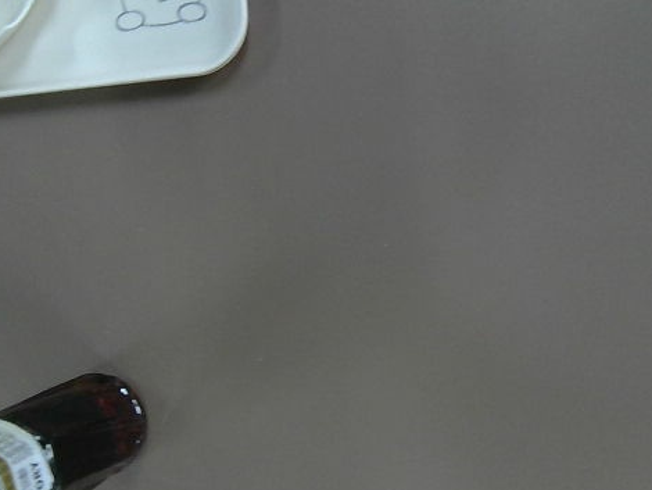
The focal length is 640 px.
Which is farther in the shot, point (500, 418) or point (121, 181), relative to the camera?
point (121, 181)

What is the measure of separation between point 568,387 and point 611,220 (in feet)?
0.319

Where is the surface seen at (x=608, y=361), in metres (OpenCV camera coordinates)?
(0.158, 0.065, 0.355)

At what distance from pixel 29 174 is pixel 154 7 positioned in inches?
5.34

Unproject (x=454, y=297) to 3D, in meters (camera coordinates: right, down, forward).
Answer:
(0.075, 0.031, 0.371)

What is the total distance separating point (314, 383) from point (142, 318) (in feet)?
0.387

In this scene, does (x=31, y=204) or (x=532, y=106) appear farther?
(x=31, y=204)

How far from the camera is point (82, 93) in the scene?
41.6cm

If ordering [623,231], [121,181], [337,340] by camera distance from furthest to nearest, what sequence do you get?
[121,181]
[337,340]
[623,231]

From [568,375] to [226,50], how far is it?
0.277m

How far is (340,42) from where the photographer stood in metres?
0.381

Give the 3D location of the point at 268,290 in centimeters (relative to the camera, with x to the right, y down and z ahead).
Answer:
(-3.5, 2.8, 39.4)

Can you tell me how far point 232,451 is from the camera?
401 millimetres

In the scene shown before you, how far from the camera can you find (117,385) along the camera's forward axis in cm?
40.4

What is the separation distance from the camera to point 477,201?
0.367 meters

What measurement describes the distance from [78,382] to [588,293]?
30.7 centimetres

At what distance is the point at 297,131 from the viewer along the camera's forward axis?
38.8 centimetres

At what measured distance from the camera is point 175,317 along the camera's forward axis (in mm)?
406

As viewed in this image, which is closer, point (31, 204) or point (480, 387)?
point (480, 387)

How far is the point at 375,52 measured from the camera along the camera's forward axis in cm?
37.7

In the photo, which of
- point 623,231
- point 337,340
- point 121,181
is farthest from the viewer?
point 121,181

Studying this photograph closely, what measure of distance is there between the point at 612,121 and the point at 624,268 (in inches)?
3.22

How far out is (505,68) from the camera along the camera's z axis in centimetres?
36.2
